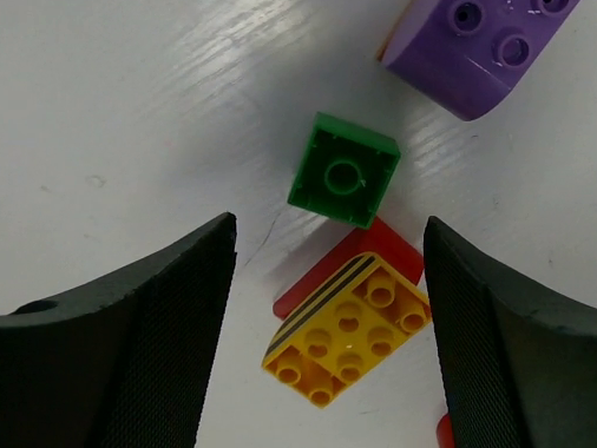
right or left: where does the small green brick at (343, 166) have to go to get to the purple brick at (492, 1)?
right
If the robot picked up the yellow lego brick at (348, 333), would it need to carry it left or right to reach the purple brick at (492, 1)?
right
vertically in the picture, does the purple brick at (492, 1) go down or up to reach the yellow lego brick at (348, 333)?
down
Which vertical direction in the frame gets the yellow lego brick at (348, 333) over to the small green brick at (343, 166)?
up
